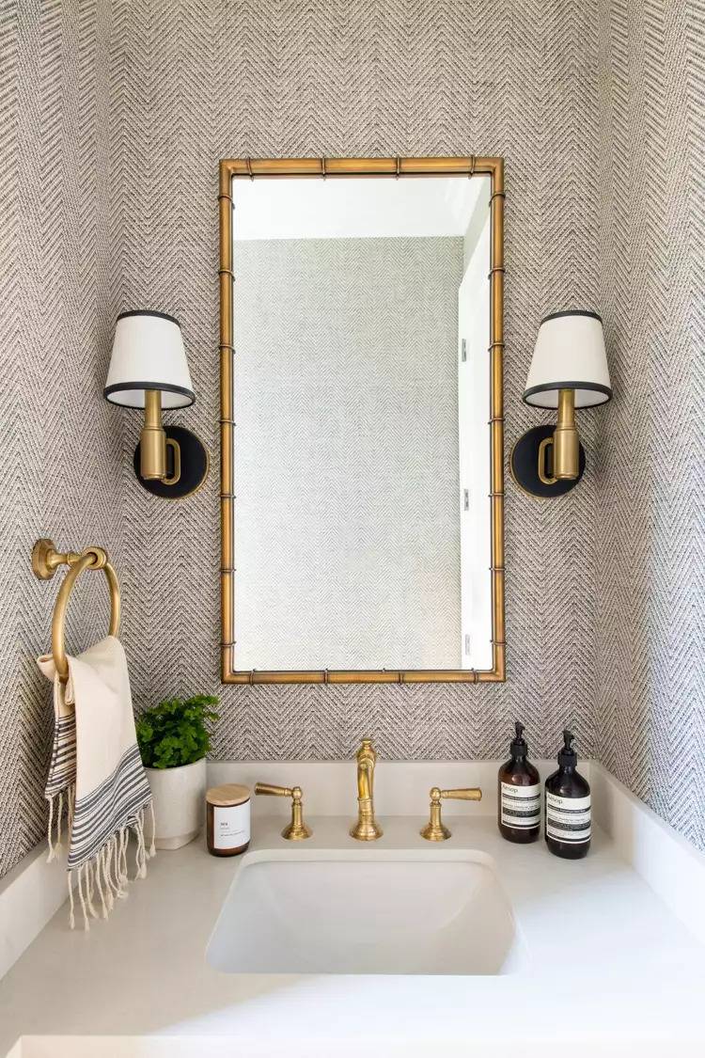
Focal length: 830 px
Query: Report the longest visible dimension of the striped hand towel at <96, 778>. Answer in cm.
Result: 38.1 cm.
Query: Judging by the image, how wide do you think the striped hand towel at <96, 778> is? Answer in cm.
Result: 13.7 cm.
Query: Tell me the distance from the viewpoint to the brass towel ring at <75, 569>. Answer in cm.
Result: 117.0 cm.
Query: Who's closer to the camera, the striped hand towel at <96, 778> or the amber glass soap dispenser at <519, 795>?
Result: The striped hand towel.
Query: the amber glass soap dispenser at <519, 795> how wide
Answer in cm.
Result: 7.0 cm.
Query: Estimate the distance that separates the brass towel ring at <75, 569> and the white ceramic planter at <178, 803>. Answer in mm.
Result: 453 mm.
